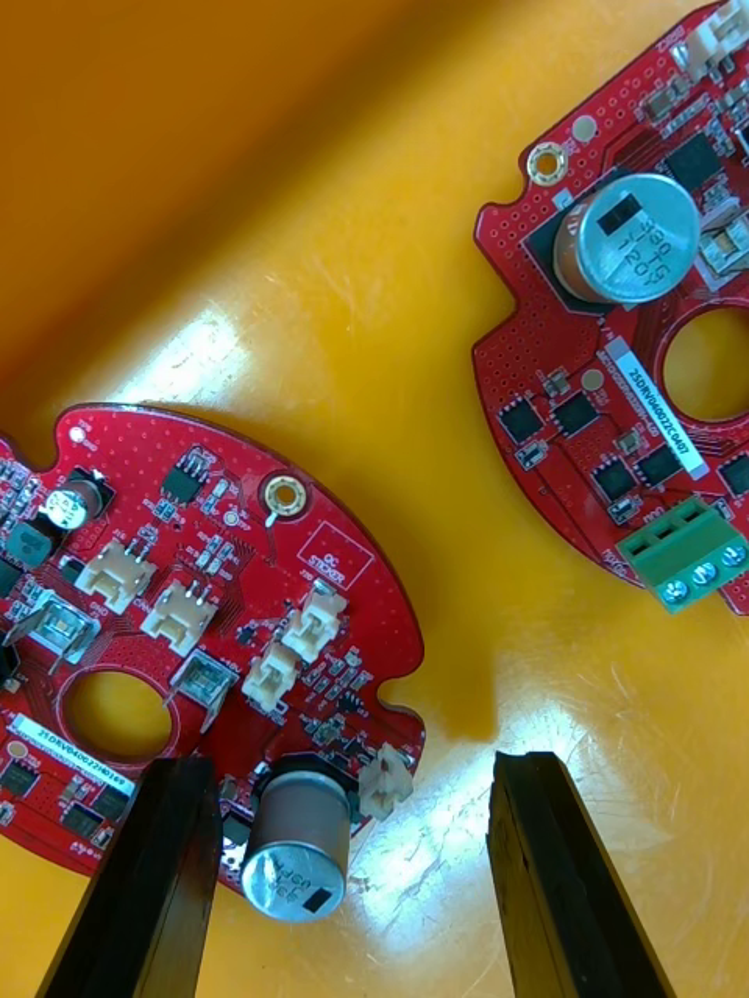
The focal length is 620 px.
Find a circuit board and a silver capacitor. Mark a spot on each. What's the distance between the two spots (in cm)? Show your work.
Circuit board: at (205, 626), depth ≈ 9.5 cm
Silver capacitor: at (298, 850), depth ≈ 8.7 cm
Offset in the image plane ≈ 3.4 cm
Depth offset = 9.5 − 8.7 = 0.8 cm
Straight-line distance = √(offset in the image plane² + depth offset²) = √(3.4² + 0.8²) = 3.5 cm
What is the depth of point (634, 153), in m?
0.091
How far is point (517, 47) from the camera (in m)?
0.095
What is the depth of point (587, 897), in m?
0.077
